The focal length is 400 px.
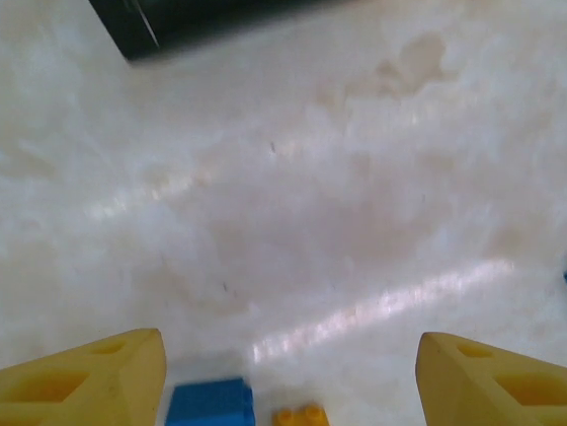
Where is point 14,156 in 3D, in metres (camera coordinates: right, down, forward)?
(-0.133, -0.028, 0.196)

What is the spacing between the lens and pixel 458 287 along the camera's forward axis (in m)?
0.23

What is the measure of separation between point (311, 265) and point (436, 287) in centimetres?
7.6

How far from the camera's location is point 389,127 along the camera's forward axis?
213mm

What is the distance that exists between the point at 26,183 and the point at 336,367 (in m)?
0.19

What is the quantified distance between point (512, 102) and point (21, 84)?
0.26 meters

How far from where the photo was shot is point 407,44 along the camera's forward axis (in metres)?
0.21

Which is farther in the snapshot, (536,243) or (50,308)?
(536,243)

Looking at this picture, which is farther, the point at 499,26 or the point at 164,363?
the point at 499,26

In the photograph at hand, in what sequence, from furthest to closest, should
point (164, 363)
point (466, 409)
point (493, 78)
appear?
1. point (493, 78)
2. point (164, 363)
3. point (466, 409)

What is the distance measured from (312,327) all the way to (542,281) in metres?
0.14

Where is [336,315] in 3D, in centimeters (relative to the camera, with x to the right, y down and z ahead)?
(3.0, 5.8, 22.7)

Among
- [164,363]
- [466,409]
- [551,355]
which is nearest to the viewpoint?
[466,409]

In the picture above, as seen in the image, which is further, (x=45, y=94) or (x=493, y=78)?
(x=493, y=78)

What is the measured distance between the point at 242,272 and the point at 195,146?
0.234ft

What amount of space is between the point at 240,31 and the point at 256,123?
46 mm

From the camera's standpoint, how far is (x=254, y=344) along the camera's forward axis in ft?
0.74

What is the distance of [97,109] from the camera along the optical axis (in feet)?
0.65

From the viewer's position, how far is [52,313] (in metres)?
0.21

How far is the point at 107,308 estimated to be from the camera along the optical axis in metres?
0.21

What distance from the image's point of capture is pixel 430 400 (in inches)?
3.40

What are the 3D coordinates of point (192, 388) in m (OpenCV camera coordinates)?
(-0.050, 0.097, 0.220)

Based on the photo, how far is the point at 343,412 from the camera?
238 mm
